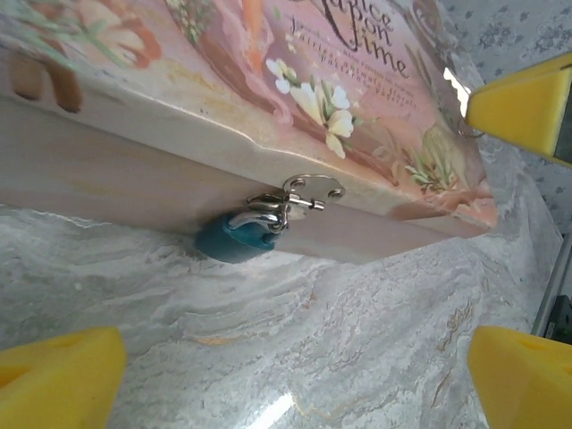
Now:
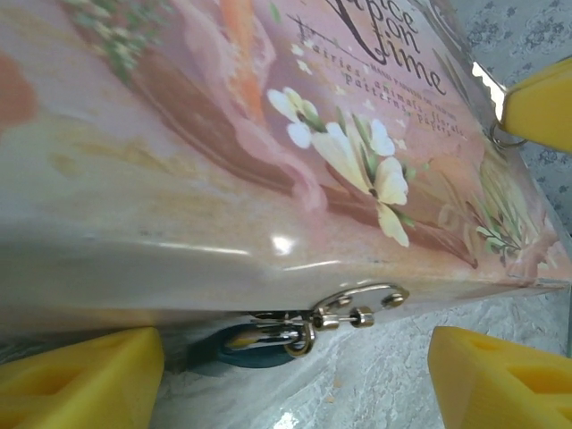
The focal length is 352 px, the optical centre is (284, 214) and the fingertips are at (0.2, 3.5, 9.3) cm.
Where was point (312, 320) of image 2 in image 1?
[285, 202]
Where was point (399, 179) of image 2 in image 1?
[348, 123]
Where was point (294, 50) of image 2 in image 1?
[286, 37]
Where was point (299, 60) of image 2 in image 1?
[289, 43]
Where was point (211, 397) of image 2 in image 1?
[217, 281]
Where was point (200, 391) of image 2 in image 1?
[210, 276]
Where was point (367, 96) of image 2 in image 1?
[335, 71]
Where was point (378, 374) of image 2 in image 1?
[348, 299]
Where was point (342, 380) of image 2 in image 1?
[318, 296]
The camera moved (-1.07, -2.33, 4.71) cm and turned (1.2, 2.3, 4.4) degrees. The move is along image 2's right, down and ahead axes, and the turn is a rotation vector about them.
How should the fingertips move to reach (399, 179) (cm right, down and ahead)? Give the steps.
Same point in image 1: (348, 123)
Lens distortion: small
With the camera's turn undone = (348, 123) rotated by (-1.2, -2.3, -4.4) degrees = (326, 127)
Disparity in x = 326 - 399 = -73 px
Pixels from centre = 326 - 284 = 42 px
Depth = (focal length × move right - pixels from centre × move ahead) / disparity = (352 × (-1.07) - 42 × 4.71) / (-73) = (-376.64 - 197.82) / (-73) = -574.46 / (-73) = 7.9 cm
Right of the camera = (x - centre x) × depth / focal length = (399 - 284) × 7.9 / 352 = 2.6 cm
Down from the camera = (y - centre y) × depth / focal length = (179 - 214) × 7.9 / 352 = -0.8 cm
From the fingertips = (right, down, depth) - fingertips = (2.6, -0.8, 7.9) - (0.2, 3.5, 9.3) = (2.4, -4.3, -1.4) cm
Between the fingers? no
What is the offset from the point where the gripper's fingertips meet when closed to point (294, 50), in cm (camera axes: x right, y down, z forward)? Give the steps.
Same point in image 1: (286, 37)
Lens distortion: small
With the camera's turn undone = (286, 37) rotated by (-1.2, -2.3, -4.4) degrees = (259, 47)
Disparity in x = 259 - 294 = -35 px
Pixels from centre = 259 - 284 = -25 px
Depth = (focal length × move right - pixels from centre × move ahead) / disparity = (352 × (-1.07) - (-25) × 4.71) / (-35) = (-376.64 - (-117.75)) / (-35) = -258.89 / (-35) = 7.4 cm
Right of the camera = (x - centre x) × depth / focal length = (294 - 284) × 7.4 / 352 = 0.2 cm
Down from the camera = (y - centre y) × depth / focal length = (50 - 214) × 7.4 / 352 = -3.4 cm
From the fingertips = (right, down, depth) - fingertips = (0.2, -3.4, 7.4) - (0.2, 3.5, 9.3) = (0.0, -6.9, -1.9) cm
Between the fingers? no
